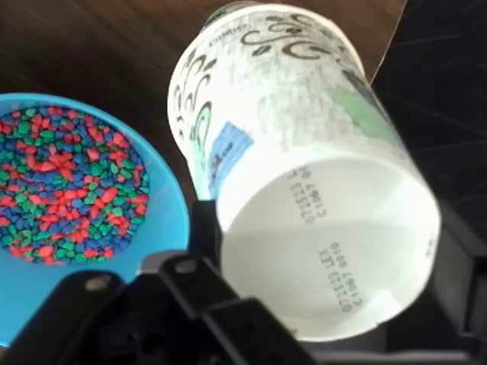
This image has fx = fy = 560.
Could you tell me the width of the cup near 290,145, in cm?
about 5.6 centimetres
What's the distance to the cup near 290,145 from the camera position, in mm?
about 145 millimetres
